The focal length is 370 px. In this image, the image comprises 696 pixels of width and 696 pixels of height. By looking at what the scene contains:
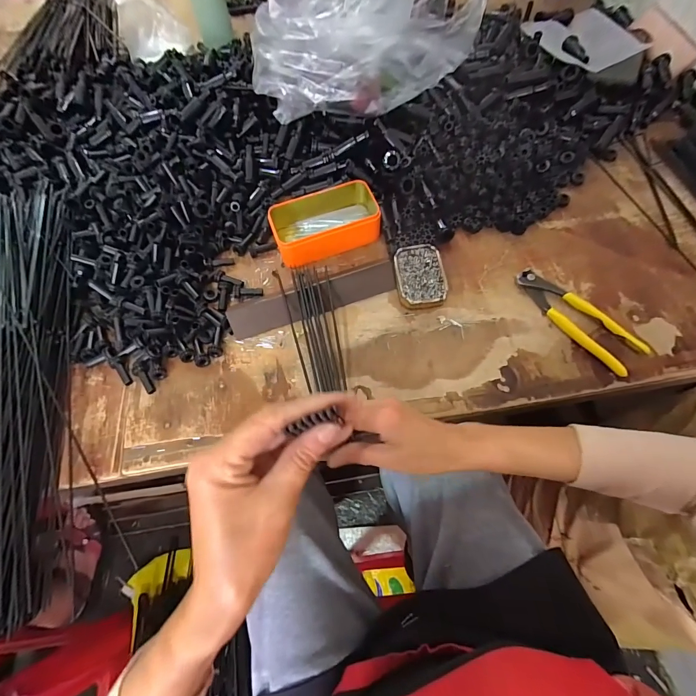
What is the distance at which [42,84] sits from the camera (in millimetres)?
639

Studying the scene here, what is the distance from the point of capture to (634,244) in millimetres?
477

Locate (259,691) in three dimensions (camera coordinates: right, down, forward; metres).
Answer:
(-0.102, 0.398, 0.426)

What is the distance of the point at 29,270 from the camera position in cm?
47.6

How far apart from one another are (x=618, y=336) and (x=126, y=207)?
0.643 meters

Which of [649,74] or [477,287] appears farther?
[649,74]

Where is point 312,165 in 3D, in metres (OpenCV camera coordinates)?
(-0.054, -0.275, 0.555)

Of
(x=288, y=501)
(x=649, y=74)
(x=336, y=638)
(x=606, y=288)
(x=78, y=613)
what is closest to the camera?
(x=288, y=501)

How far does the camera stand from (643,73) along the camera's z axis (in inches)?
22.41

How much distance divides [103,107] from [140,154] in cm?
22.0

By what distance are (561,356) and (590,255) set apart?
15.4 cm

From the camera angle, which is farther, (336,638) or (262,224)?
(262,224)

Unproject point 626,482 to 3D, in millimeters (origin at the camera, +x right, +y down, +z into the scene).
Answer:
(246, 119, 326)

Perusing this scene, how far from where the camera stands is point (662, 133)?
1.805ft

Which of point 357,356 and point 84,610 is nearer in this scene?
point 357,356

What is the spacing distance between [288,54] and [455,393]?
474 millimetres

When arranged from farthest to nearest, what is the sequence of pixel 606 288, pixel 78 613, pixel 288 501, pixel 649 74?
pixel 78 613 → pixel 649 74 → pixel 606 288 → pixel 288 501

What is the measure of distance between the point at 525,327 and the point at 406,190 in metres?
0.243

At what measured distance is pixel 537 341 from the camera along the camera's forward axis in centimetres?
44.4

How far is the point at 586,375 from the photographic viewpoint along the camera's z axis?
423 mm

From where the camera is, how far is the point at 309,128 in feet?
1.914

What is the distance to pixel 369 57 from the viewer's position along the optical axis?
50.0cm

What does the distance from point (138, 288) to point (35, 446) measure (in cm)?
20.9
